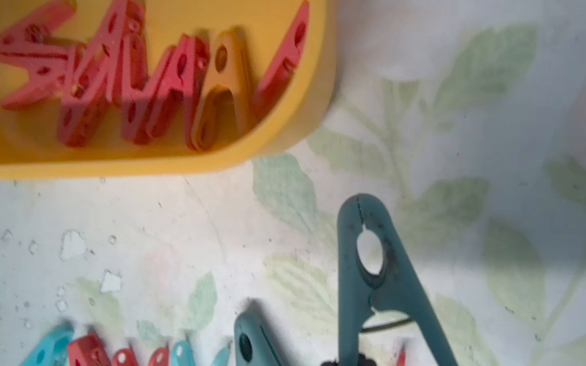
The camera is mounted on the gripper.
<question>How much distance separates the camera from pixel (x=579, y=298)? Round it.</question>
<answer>About 0.13 m from the camera.</answer>
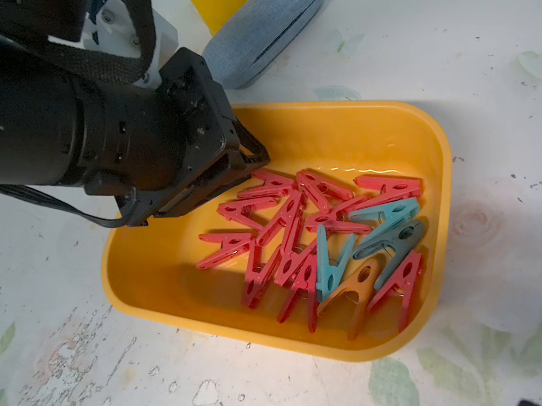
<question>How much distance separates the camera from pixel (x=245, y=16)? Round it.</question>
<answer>About 0.39 m from the camera.</answer>
